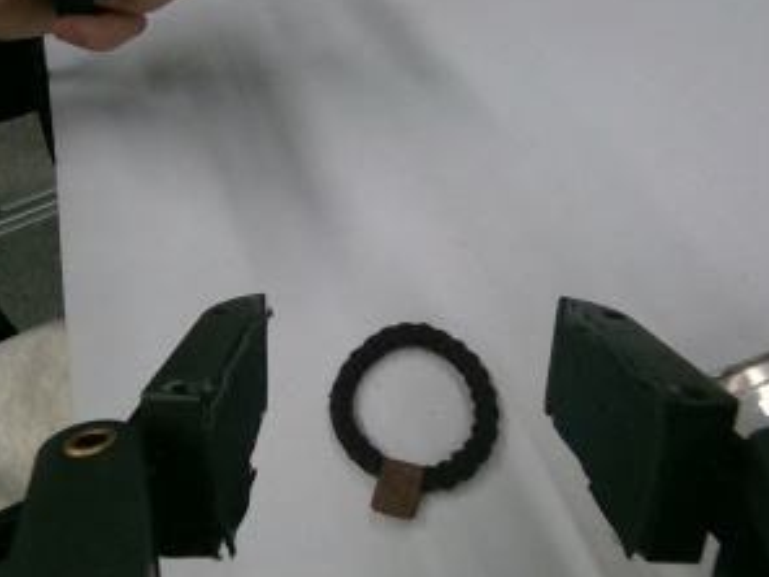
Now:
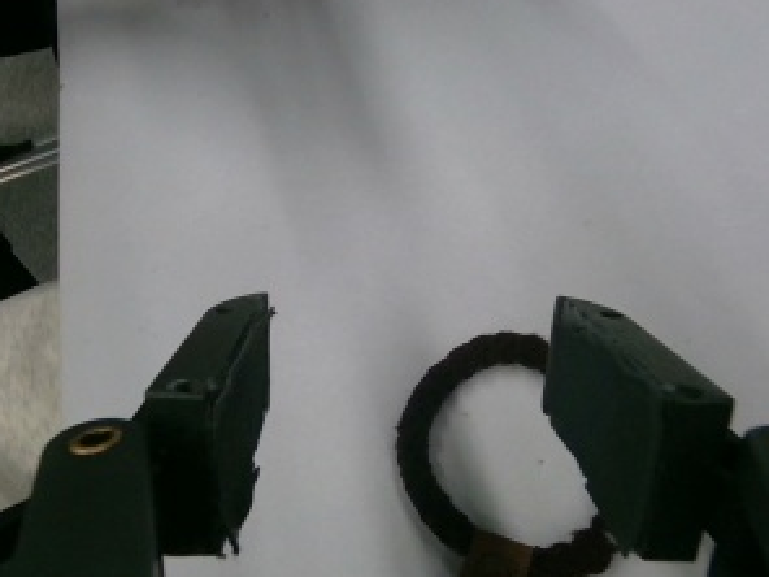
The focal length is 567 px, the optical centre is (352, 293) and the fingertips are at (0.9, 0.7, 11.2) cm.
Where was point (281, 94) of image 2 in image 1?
[238, 160]
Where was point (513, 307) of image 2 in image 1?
[412, 306]
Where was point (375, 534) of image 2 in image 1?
[314, 471]
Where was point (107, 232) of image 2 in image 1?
[102, 270]
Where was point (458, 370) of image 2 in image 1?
[372, 352]
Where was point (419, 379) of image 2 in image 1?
[344, 360]
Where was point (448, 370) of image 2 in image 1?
[364, 353]
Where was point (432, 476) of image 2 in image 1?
[355, 426]
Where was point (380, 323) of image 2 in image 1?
[315, 324]
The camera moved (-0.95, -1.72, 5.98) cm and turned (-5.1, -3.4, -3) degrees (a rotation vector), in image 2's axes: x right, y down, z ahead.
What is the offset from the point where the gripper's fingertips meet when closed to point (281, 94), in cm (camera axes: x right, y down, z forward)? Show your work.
In image 1: (238, 160)
Lens distortion: small
Without the rotation = (238, 160) rotated by (5.1, 3.4, 3) degrees = (279, 102)
Shift in y = 102 - 94 = 8 px, too small to triangulate
Depth by eye: about 22.3 cm
Right of the camera = (x - centre x) * depth / focal length = (281 - 352) * 22.3 / 567 = -2.8 cm
Down from the camera = (y - centre y) * depth / focal length = (94 - 293) * 22.3 / 567 = -7.8 cm
Offset = (right, down, depth) - fingertips = (-2.8, -7.8, 22.3) - (0.9, 0.7, 11.2) = (-3.7, -8.5, 11.1) cm
Would closing now pinch that exact spot? no
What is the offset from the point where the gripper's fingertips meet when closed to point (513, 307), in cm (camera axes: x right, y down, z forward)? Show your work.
In image 1: (412, 306)
Lens distortion: small
Without the rotation = (412, 306) rotated by (5.1, 3.4, 3) degrees = (447, 259)
Shift in x = 447 - 513 = -66 px
Pixels from centre = 447 - 352 = 95 px
Depth = (focal length * move right - pixels from centre * move ahead) / shift = (567 * (-0.95) - 95 * 5.98) / (-66) = (-538.65 - 568.1) / (-66) = -1106.75 / (-66) = 16.8 cm
Right of the camera = (x - centre x) * depth / focal length = (513 - 352) * 16.8 / 567 = 4.8 cm
Down from the camera = (y - centre y) * depth / focal length = (307 - 293) * 16.8 / 567 = 0.4 cm
Offset = (right, down, depth) - fingertips = (4.8, 0.4, 16.8) - (0.9, 0.7, 11.2) = (3.9, -0.3, 5.6) cm
Would closing now pinch that exact spot? no
